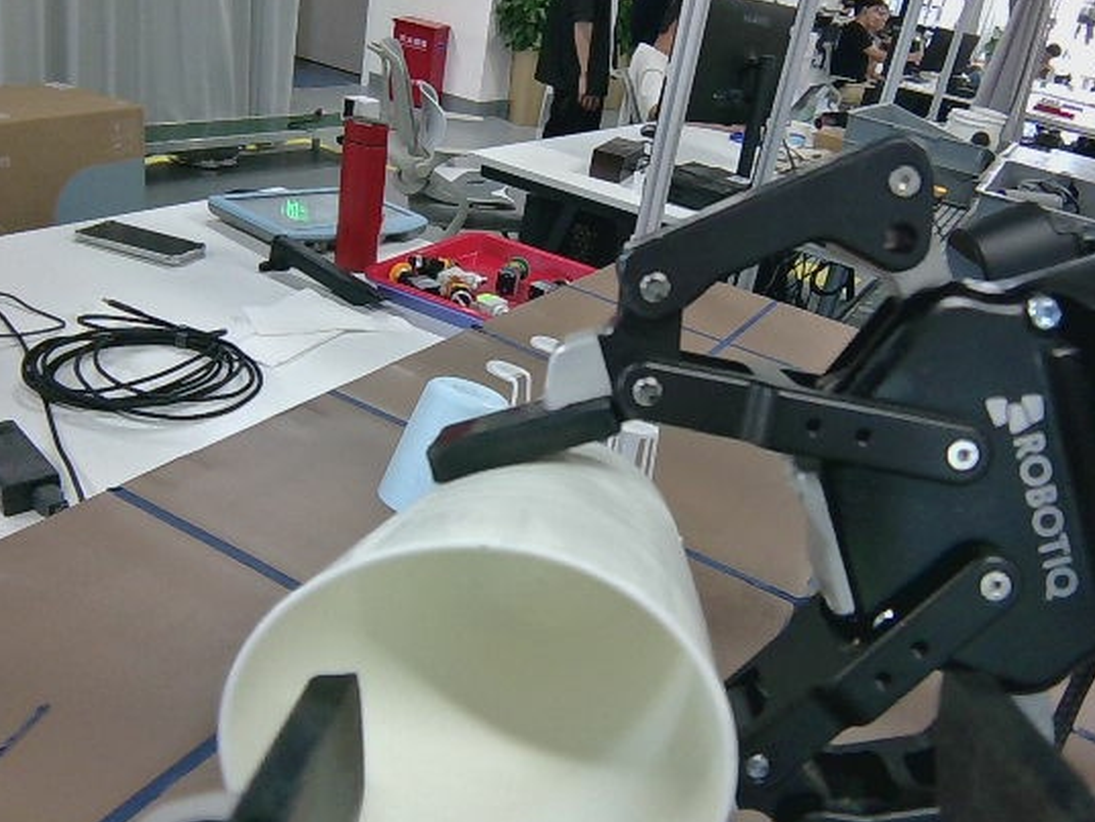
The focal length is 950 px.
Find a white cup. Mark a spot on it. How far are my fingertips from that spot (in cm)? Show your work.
Where the fingertips would meet: at (659, 692), depth ≈ 16.0 cm
White cup: at (520, 633), depth ≈ 18.0 cm
Forward = object depth − fingertip depth = 18.0 − 16.0 = 2.0 cm
Right of the fingertips ≈ -2.5 cm
Down from the fingertips ≈ -0.4 cm
Total distance = √(forward² + right² + down²) = √(2.0² + (-2.5)² + (-0.4)²) = 3.2 cm
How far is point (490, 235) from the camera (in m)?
1.582
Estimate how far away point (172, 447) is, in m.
0.901
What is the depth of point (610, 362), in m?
0.191
